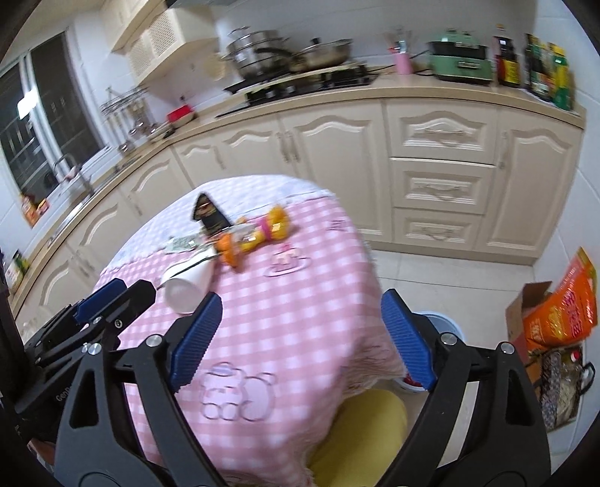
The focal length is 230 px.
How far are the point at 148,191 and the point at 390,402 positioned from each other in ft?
4.618

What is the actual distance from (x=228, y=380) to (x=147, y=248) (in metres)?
0.348

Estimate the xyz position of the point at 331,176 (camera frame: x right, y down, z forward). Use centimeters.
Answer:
(12.3, -22.2, 93.2)

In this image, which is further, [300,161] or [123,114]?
[123,114]

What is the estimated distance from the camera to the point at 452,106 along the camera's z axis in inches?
20.86

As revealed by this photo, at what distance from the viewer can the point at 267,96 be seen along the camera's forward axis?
875 millimetres

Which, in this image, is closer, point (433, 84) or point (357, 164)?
point (433, 84)

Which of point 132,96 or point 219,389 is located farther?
point 132,96

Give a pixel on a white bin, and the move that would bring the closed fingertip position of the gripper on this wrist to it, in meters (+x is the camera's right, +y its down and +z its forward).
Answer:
(444,326), offset (0.434, 0.255, 0.435)

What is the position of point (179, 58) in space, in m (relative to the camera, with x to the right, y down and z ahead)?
(-0.892, -1.254, 1.152)

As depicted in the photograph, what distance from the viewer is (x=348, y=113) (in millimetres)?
710

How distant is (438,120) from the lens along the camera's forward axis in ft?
1.913

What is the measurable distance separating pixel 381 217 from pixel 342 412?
0.826 meters

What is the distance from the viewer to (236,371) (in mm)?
186

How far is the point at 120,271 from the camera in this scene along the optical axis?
378mm

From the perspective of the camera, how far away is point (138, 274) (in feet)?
1.155

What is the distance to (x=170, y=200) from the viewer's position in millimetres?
1249

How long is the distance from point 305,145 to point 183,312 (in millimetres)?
784
